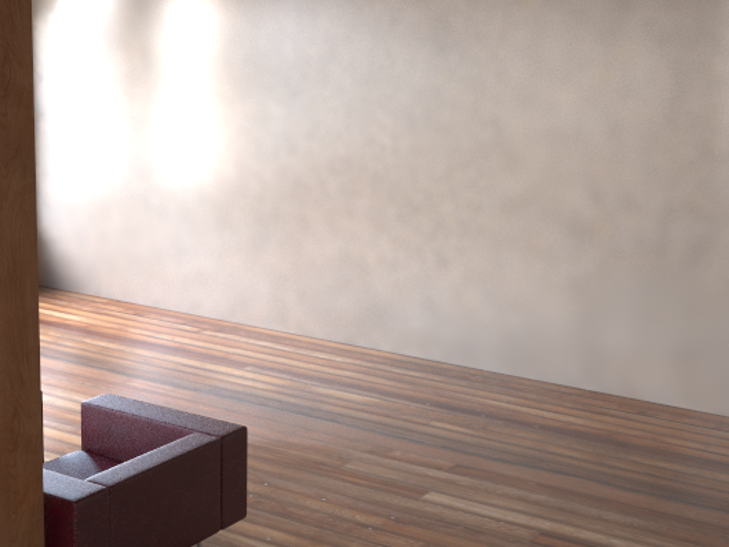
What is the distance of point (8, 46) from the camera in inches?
169

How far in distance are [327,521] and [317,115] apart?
3.85m

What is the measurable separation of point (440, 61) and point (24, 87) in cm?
450

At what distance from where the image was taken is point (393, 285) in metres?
8.94

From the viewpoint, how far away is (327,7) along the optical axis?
29.1ft

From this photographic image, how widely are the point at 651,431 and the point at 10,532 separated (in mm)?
4169

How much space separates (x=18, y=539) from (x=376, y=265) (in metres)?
4.68

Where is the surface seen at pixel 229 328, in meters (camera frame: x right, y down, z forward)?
(-1.05, 0.43, 9.61)

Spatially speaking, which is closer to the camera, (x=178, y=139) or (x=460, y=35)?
(x=460, y=35)

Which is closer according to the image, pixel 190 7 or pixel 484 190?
pixel 484 190

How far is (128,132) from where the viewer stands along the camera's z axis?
10.1 meters

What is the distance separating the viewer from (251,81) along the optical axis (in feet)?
30.6

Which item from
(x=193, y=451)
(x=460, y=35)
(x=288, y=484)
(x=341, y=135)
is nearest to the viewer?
(x=193, y=451)

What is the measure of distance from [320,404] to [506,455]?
4.56ft

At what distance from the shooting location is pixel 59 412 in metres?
7.56

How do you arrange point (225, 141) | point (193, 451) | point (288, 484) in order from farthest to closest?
point (225, 141)
point (288, 484)
point (193, 451)

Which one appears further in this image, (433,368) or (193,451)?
(433,368)

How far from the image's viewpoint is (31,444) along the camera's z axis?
15.2 feet

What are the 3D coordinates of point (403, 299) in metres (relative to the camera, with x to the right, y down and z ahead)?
(0.28, 0.19, 8.92)

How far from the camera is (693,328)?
778 centimetres

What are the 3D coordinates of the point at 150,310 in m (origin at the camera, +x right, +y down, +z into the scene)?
(-1.75, 0.30, 10.11)

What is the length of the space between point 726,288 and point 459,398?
6.08 ft

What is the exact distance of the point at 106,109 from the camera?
33.3 feet
